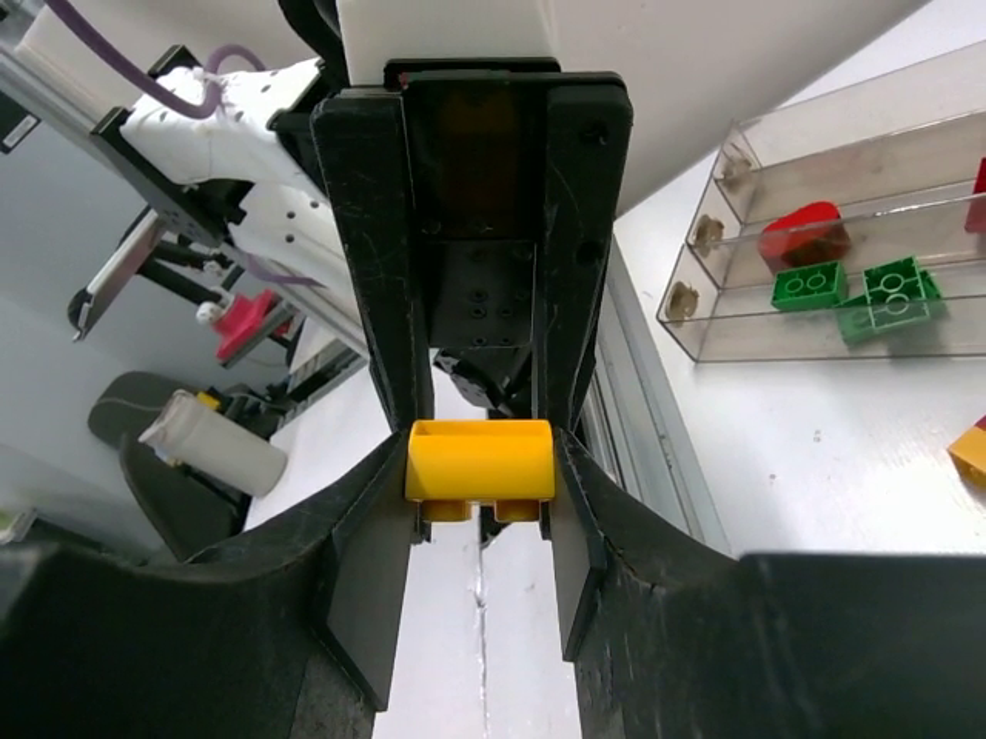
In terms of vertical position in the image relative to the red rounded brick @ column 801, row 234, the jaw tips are further down.
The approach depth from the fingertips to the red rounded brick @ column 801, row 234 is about 0.30 m.
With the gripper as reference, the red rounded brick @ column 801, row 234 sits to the right.
